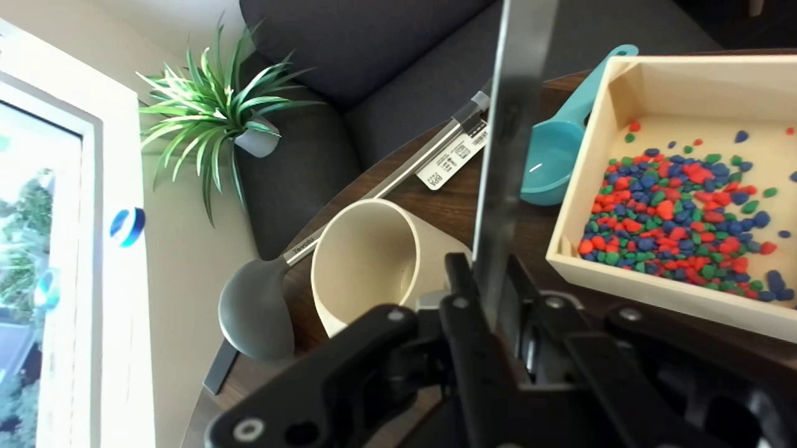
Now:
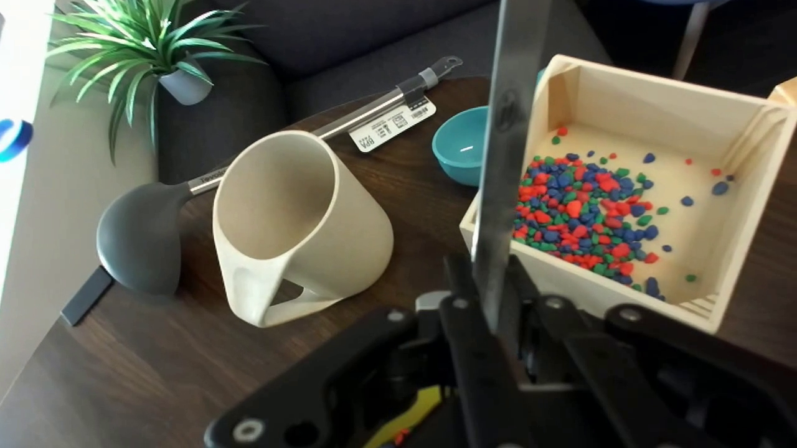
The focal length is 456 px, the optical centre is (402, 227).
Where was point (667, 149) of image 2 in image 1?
[762, 121]
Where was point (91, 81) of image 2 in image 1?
[181, 159]
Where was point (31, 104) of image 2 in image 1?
[138, 192]
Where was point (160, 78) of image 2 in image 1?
[235, 140]
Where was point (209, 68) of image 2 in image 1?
[274, 119]
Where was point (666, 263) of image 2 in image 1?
[787, 251]
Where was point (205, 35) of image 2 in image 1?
[264, 91]
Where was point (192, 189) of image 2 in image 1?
[288, 261]
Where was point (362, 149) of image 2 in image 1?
[432, 187]
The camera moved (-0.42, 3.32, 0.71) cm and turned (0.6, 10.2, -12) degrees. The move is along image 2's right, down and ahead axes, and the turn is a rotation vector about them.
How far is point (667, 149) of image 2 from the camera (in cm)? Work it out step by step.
Same point in image 1: (762, 121)
Lens distortion: small
Without the rotation = (762, 121) rotated by (-0.6, -10.2, 12) degrees = (657, 198)
Disparity in y = 198 − 149 = 49 px
Pixels from centre = 198 − 227 = -29 px
Depth = (focal length × move down − pixels from centre × move ahead) / disparity = (456 × 3.32 − (-29) × 0.71) / 49 = (1513.92 − (-20.59)) / 49 = 1534.51 / 49 = 31.3 cm
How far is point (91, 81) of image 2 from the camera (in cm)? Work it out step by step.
Same point in image 1: (181, 159)
Lens distortion: small
Without the rotation = (181, 159) rotated by (-0.6, -10.2, 12) degrees = (93, 98)
Disparity in y = 98 − 81 = 17 px
Pixels from centre = 98 − 227 = -129 px
Depth = (focal length × move down − pixels from centre × move ahead) / disparity = (456 × 3.32 − (-129) × 0.71) / 17 = (1513.92 − (-91.59)) / 17 = 1605.51 / 17 = 94.4 cm
